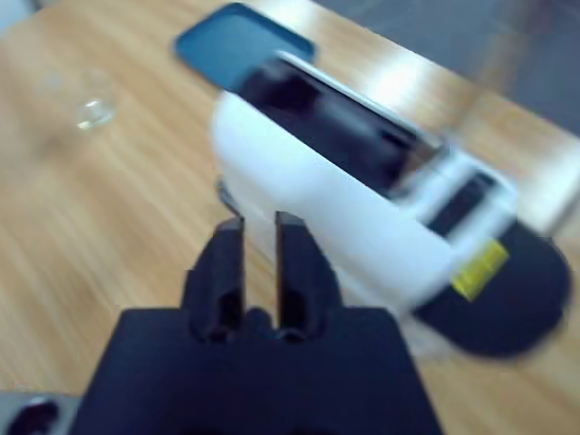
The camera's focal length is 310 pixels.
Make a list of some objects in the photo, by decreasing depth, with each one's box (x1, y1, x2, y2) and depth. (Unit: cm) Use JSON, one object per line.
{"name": "blue tray", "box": [175, 3, 315, 90], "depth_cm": 56.9}
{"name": "clear glass", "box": [44, 68, 116, 130], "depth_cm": 55.3}

